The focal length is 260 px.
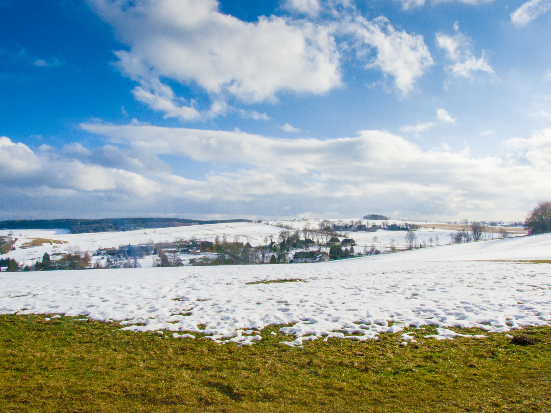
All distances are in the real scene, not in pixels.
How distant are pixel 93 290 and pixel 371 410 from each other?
13.5 metres

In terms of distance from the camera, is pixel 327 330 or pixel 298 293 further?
pixel 298 293

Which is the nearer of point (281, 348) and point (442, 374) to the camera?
point (442, 374)

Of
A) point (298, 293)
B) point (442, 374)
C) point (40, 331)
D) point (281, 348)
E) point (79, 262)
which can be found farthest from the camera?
point (79, 262)

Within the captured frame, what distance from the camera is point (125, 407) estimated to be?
12.9 ft

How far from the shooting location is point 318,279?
15.8 meters

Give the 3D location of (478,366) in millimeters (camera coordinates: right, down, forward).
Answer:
(3897, 3081, 5000)

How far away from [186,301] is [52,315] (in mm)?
4286

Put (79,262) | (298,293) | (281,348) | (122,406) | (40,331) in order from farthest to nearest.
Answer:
(79,262), (298,293), (40,331), (281,348), (122,406)

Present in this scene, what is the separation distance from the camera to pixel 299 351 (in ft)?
19.3

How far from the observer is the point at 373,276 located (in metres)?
16.2

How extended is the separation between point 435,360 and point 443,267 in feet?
54.5

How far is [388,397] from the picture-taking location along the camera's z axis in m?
4.20

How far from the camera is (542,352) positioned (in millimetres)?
5477

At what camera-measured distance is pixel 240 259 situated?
60750 millimetres

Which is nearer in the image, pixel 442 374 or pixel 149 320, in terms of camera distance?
pixel 442 374

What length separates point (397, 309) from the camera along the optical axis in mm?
8672

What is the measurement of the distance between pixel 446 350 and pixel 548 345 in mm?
2275

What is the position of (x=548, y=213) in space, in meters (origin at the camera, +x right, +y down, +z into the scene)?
(72.69, 1.98, 69.25)

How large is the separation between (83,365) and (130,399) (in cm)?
202

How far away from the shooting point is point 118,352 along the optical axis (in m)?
5.92

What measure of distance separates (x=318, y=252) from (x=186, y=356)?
69364 mm

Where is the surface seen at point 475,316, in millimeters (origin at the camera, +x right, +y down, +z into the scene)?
(5869, 3235, 7660)
